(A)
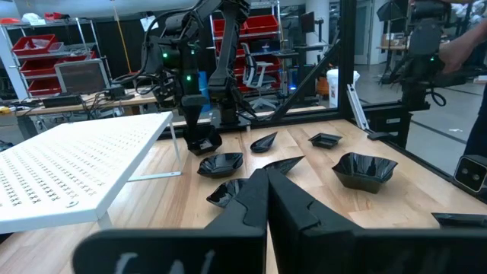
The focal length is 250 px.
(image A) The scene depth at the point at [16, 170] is 11.2 inches.
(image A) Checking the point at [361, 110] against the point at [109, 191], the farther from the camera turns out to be the point at [361, 110].
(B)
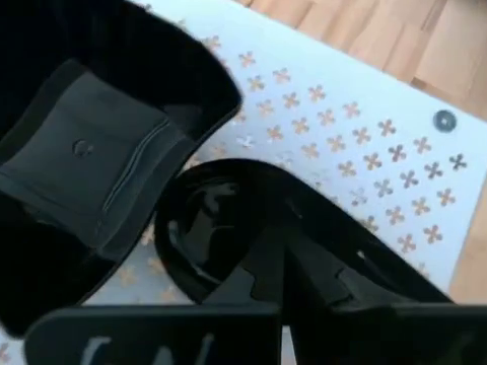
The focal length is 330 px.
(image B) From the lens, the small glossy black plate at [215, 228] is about 4.5 inches away.
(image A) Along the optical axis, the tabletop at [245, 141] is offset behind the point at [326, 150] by 3.8 inches.
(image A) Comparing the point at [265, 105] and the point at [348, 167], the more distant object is the point at [265, 105].
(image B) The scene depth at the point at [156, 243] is 4.5 inches.
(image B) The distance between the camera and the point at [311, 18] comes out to 11.7 inches.
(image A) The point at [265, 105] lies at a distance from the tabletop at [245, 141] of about 122.6 inches.
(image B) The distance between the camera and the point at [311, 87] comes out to 5.2 inches.
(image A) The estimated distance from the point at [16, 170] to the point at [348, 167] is 18.2 inches.
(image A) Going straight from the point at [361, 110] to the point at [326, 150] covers 8.4 inches.
